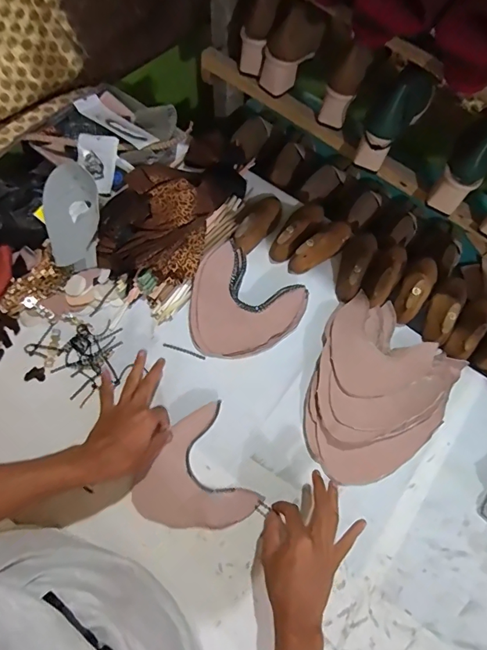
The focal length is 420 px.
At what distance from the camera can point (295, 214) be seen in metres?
0.768

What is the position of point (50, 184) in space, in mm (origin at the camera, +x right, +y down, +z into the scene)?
(-315, -228, 682)

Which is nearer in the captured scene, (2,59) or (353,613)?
(353,613)

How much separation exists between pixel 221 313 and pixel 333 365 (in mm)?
194

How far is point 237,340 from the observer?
67.3cm

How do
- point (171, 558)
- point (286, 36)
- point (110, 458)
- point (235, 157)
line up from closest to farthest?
point (110, 458) < point (171, 558) < point (286, 36) < point (235, 157)

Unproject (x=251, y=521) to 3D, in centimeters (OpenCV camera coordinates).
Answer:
(1.2, 27.3, 58.2)

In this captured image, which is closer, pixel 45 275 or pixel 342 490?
pixel 342 490

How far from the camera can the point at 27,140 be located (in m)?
0.736

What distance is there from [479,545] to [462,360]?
26.5 cm

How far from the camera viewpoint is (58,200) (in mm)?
685

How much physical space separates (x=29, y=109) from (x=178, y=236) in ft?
1.240

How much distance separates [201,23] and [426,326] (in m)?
0.878

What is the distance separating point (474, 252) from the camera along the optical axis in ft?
3.005

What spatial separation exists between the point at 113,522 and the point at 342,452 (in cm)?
33.2

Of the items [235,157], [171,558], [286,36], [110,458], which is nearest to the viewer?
[110,458]

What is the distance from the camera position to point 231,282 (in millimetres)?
687

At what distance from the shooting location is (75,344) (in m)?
0.665

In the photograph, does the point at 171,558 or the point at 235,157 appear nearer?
the point at 171,558

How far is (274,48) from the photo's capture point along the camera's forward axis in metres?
0.678

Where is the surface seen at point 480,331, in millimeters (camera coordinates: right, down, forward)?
(366, 10, 645)

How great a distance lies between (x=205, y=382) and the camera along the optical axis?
654 mm

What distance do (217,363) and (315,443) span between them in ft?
0.628
